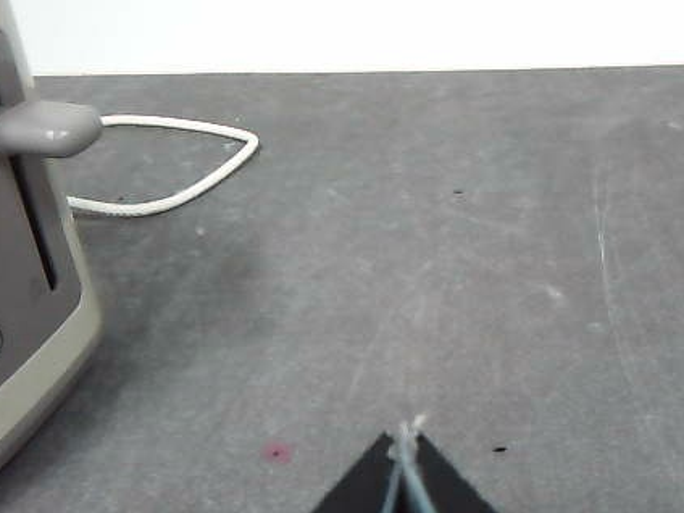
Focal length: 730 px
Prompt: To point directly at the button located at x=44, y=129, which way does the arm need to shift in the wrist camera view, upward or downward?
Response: up

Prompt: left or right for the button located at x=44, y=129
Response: left

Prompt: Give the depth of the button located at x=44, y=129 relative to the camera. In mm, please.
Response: about 244 millimetres

